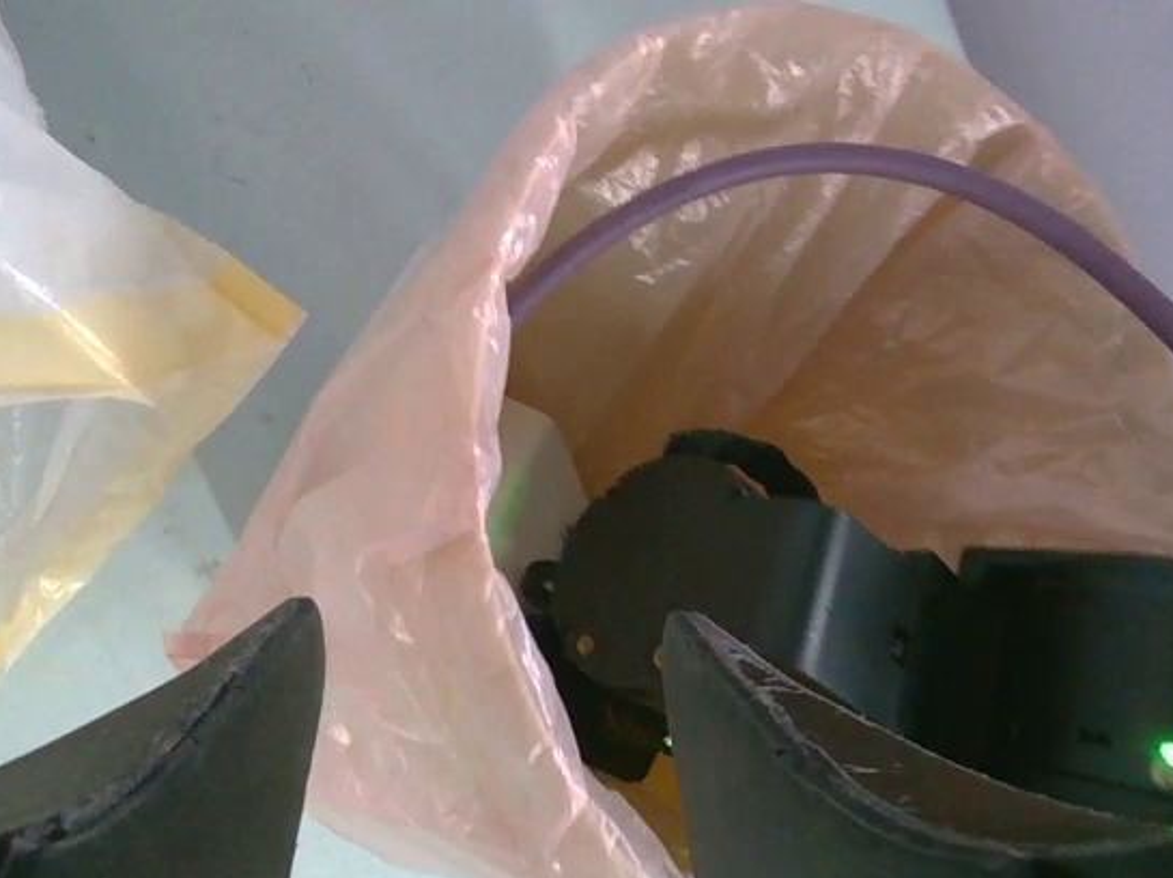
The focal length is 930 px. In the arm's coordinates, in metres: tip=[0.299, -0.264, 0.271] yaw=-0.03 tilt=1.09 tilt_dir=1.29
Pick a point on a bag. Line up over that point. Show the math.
Bag: pixel (418, 541)
Spot straight below the gripper: (396, 637)
Error right in the image ≈ -0.003 m
Error up in the image ≈ 0.018 m
Image right, in the arm's axes = (cos(yaw), sin(yaw)) = (cos(-0.03), sin(-0.03)) = (1.000, -0.030)
Image up, in the arm's axes = (-sin(yaw), cos(yaw)) = (0.030, 1.000)
Move = error right × image right + error up × image up = -0.003 × (1.000, -0.030) + 0.018 × (0.030, 1.000) = (-0.002, 0.018) m
New position = tip + move = (0.299, -0.264) + (-0.002, 0.018) = (0.297, -0.246) m
Length of the move = √((-0.002)² + 0.018²) = 0.018 m
Lined up already (within 0.02 m)? 0.018 < 0.02, so yes
